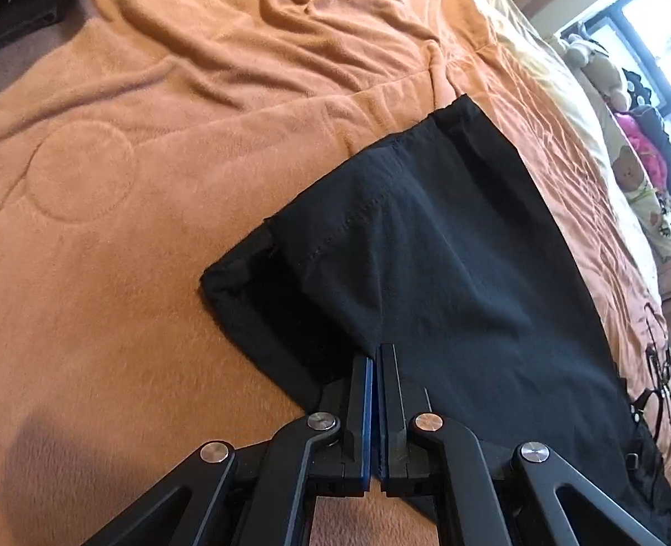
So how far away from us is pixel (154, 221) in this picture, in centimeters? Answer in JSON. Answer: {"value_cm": 11.8}
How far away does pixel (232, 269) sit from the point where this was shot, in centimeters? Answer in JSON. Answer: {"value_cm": 12.5}
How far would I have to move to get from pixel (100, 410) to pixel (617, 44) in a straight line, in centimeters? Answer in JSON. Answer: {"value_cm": 254.1}
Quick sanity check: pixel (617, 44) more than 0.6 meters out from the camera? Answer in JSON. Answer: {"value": true}
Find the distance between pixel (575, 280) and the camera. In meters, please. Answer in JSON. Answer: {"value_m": 0.238}
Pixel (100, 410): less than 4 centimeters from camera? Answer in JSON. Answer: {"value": false}
